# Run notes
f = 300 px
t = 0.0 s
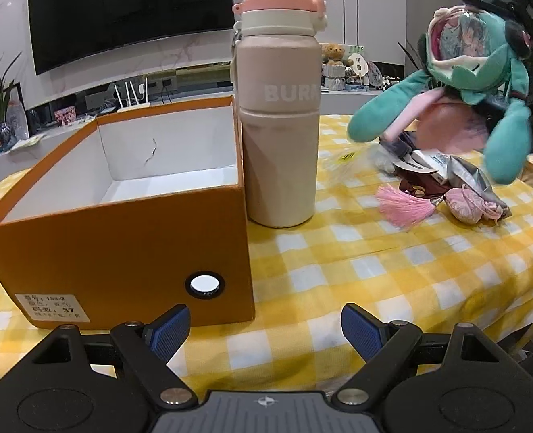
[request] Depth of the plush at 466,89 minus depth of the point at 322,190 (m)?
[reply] Something like -0.195 metres.
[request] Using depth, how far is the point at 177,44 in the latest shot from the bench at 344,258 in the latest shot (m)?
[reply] I get 1.684 metres.
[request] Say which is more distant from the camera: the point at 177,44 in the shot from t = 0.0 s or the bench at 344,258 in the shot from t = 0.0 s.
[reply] That's the point at 177,44 in the shot from t = 0.0 s.
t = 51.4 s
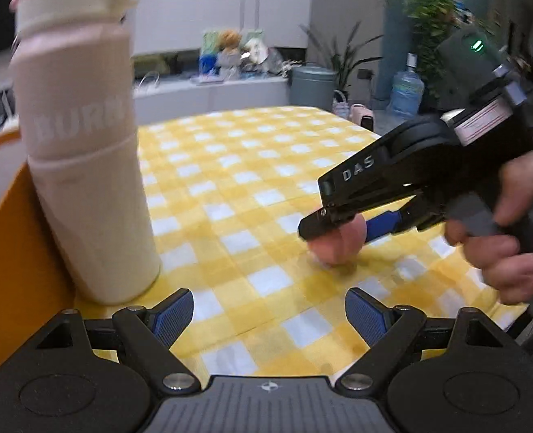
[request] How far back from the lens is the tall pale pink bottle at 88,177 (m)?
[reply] 0.167 metres or so.
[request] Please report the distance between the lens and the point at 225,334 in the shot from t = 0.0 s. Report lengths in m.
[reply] It's 0.216 metres away.
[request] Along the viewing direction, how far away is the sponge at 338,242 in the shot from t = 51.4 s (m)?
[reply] Estimated at 0.242 metres.
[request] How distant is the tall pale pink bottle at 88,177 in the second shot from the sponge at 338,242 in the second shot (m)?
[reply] They're about 0.193 metres apart.
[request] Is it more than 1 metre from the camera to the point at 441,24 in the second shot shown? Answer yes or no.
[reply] Yes
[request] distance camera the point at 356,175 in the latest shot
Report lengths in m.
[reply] 0.172 metres, roughly.
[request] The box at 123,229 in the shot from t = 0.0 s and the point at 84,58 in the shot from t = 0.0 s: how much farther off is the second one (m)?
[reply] Just about 1.201 metres.
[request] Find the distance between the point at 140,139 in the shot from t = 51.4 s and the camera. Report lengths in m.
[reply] 0.500 metres from the camera.
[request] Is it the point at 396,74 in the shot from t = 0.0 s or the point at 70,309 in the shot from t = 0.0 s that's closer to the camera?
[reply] The point at 70,309 in the shot from t = 0.0 s is nearer.
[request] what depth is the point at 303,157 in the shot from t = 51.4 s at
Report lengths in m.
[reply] Maybe 0.469 metres.
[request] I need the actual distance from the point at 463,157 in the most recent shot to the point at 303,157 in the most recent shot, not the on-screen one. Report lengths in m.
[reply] Approximately 0.336 metres.
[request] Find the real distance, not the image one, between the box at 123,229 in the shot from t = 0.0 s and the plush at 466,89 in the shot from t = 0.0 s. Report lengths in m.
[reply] Approximately 0.284 metres.
